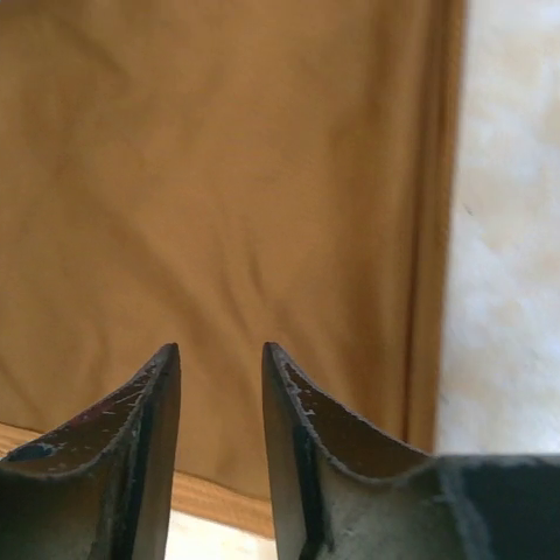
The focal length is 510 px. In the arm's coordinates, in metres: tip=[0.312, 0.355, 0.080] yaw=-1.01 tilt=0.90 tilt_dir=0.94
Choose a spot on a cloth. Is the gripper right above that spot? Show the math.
Cloth: at (202, 146)
Going straight down, the gripper lands at: (288, 326)
Offset right in the image ≈ -0.036 m
Offset up in the image ≈ 0.074 m
Image right, in the arm's axes = (cos(yaw), sin(yaw)) = (cos(-1.01), sin(-1.01)) = (0.532, -0.847)
Image up, in the arm's axes = (-sin(yaw), cos(yaw)) = (0.847, 0.532)
Move = offset right × image right + offset up × image up = -0.036 × (0.532, -0.847) + 0.074 × (0.847, 0.532) = (0.044, 0.070) m
New position = tip + move = (0.312, 0.355) + (0.044, 0.070) = (0.356, 0.425) m
Length of the move = √(0.044² + 0.070²) = 0.083 m
Lined up (within 0.02 m)? 0.083 ≥ 0.02, so no
